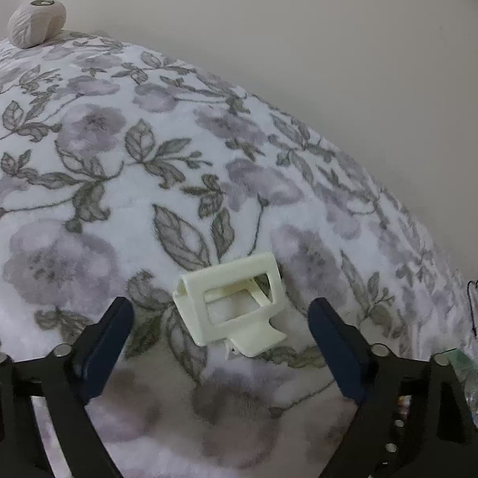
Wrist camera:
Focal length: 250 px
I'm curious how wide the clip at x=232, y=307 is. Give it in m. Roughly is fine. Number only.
0.06

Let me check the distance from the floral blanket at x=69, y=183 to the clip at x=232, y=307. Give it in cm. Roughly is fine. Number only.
13

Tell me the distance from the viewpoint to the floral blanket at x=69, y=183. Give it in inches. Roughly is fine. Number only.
6

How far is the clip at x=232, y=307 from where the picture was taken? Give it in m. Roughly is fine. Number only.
0.14

